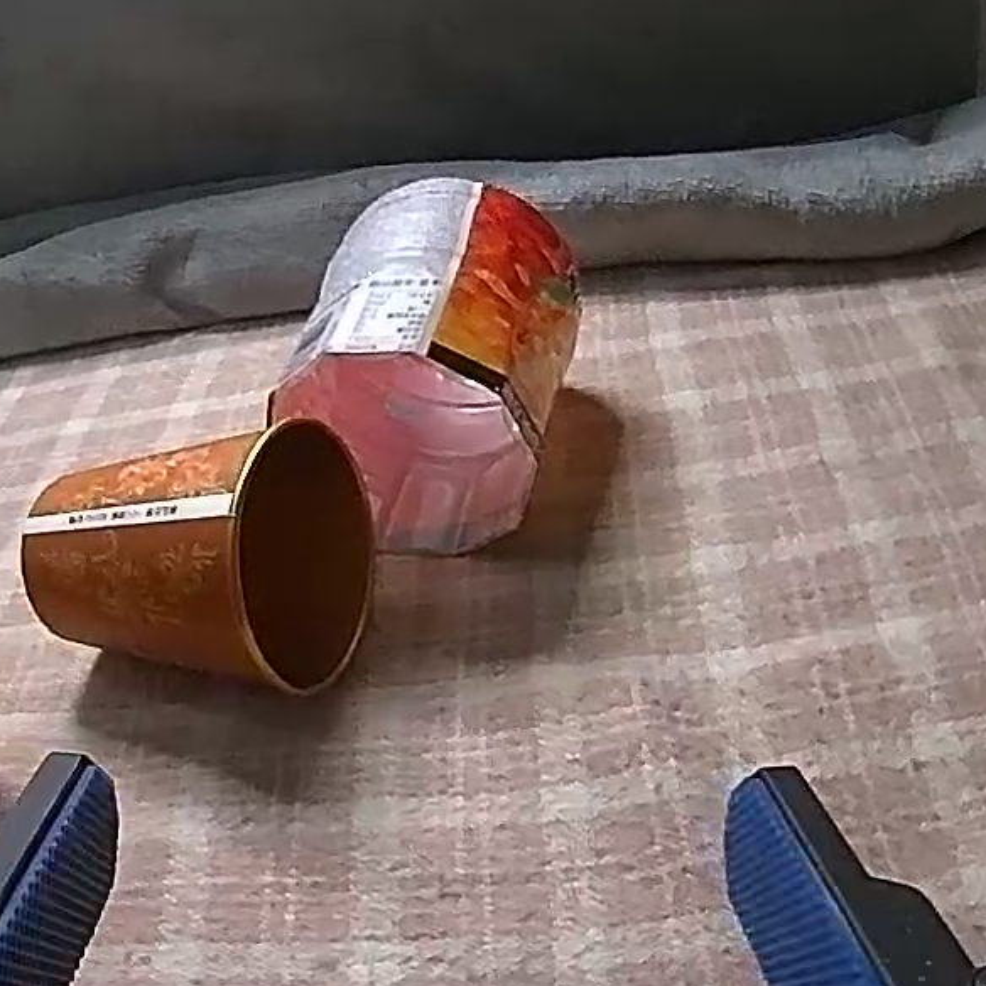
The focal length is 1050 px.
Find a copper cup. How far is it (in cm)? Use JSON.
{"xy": [232, 558], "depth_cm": 24.2}
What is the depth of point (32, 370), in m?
0.459
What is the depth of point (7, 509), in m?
0.381
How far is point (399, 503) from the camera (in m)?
0.300
